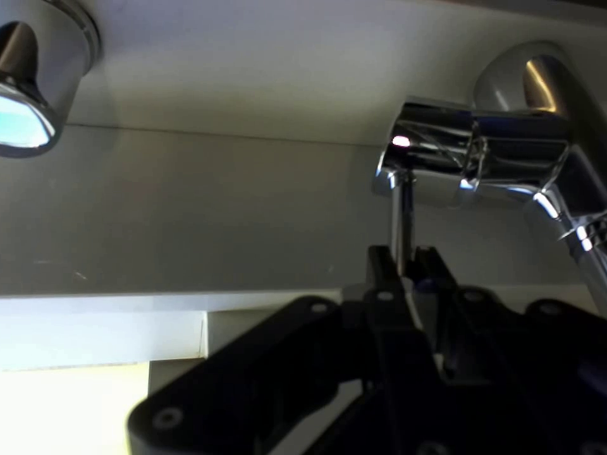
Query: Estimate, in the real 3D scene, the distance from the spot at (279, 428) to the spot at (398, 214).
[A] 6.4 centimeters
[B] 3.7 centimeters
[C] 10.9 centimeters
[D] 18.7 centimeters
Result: C
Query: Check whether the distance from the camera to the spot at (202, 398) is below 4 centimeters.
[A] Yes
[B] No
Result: B
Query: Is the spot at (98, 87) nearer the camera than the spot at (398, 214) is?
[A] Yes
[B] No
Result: B
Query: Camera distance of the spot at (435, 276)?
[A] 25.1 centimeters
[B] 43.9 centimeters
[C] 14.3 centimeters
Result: C
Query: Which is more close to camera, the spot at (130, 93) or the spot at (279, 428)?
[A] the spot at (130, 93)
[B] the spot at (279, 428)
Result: B
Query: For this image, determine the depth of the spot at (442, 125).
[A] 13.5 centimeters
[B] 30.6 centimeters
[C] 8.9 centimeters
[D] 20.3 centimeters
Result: D
